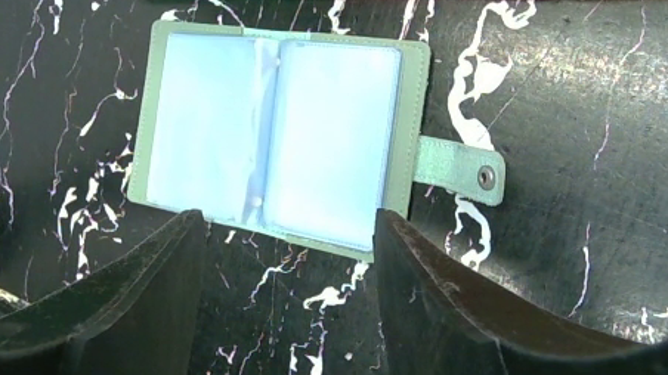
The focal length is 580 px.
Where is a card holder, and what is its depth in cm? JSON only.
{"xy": [278, 136], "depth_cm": 28.9}
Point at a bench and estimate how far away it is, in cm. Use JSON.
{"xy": [646, 158], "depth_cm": 23.2}
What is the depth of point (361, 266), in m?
0.282
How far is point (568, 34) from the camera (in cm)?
24.4
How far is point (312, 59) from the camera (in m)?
0.281
